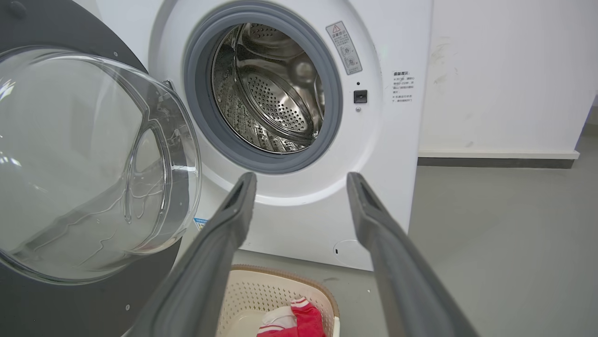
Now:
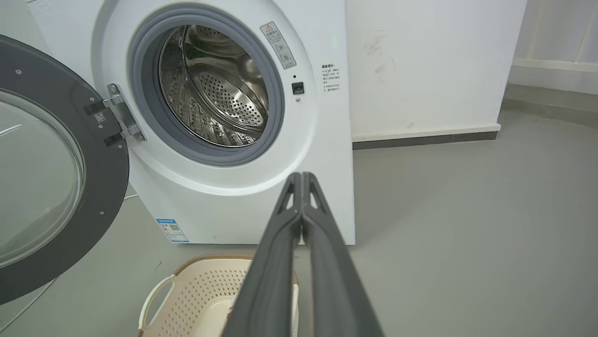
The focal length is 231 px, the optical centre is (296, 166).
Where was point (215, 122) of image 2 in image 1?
[258, 125]
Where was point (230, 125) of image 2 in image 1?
[273, 129]
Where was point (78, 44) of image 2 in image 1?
[138, 39]
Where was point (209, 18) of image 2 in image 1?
[272, 16]
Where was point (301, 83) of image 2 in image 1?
[364, 91]
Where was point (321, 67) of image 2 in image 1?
[393, 75]
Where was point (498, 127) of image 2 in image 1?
[575, 155]
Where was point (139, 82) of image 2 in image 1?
[192, 81]
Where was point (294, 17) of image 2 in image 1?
[368, 15]
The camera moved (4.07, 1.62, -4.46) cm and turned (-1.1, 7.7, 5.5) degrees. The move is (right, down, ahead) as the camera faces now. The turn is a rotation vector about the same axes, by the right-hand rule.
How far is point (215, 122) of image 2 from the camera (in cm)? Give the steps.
Match in image 1: (258, 125)
Lens distortion: small
Without the rotation = (258, 125) rotated by (1.1, -7.7, -5.5) degrees = (221, 124)
Disparity in x = 221 − 215 = 6 px, too small to triangulate
Depth ≈ 87.1 cm
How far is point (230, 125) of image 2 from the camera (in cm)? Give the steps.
Match in image 1: (273, 129)
Lens distortion: small
Without the rotation = (273, 129) rotated by (1.1, -7.7, -5.5) degrees = (237, 127)
Disparity in x = 237 − 230 = 7 px, too small to triangulate
Depth ≈ 89.1 cm
